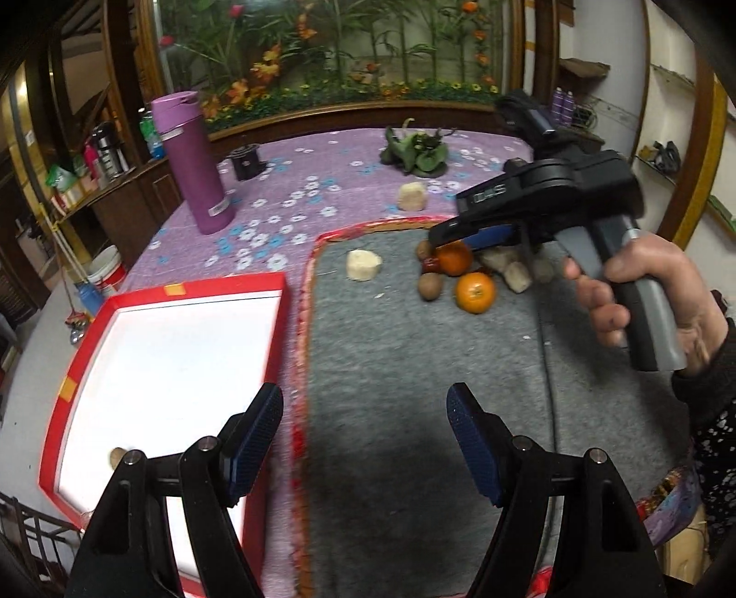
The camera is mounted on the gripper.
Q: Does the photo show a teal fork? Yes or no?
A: No.
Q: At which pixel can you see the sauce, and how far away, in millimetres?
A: I can't see the sauce here.
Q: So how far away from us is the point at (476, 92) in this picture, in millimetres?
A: Around 1035 millimeters.
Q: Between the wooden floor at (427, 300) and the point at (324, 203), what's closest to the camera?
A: I can't find the wooden floor in this picture.
